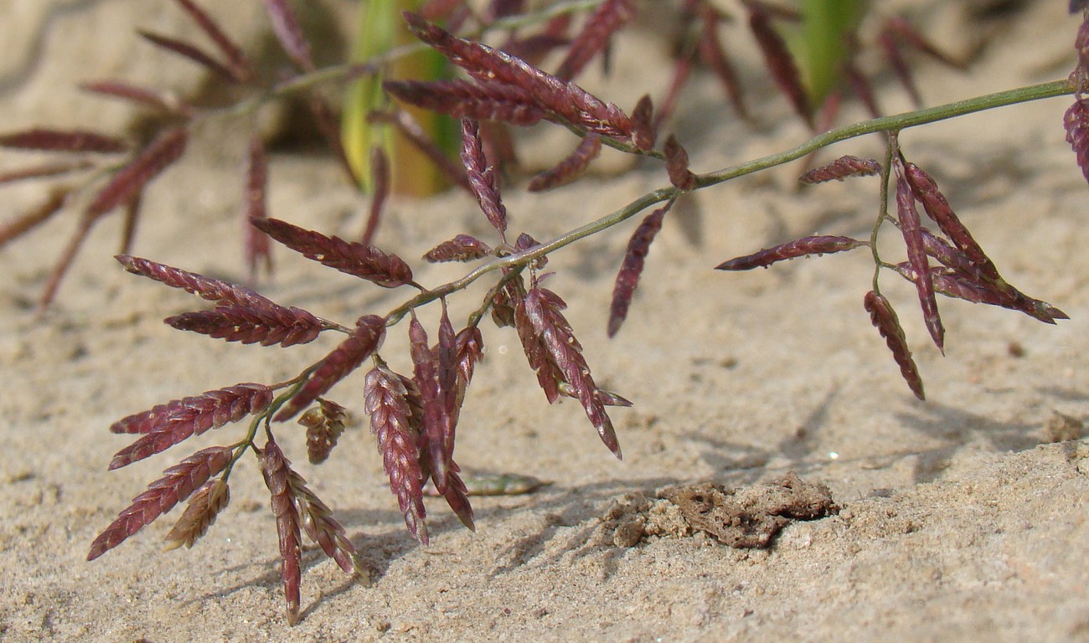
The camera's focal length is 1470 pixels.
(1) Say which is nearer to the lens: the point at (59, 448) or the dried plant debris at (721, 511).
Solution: The dried plant debris at (721, 511)
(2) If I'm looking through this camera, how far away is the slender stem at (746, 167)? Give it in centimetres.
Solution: 9.2 centimeters
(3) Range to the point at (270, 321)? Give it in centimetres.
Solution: 8.9 centimeters
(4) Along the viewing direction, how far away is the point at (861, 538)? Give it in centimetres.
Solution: 9.2 centimeters
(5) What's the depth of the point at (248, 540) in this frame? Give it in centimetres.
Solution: 10.5 centimeters
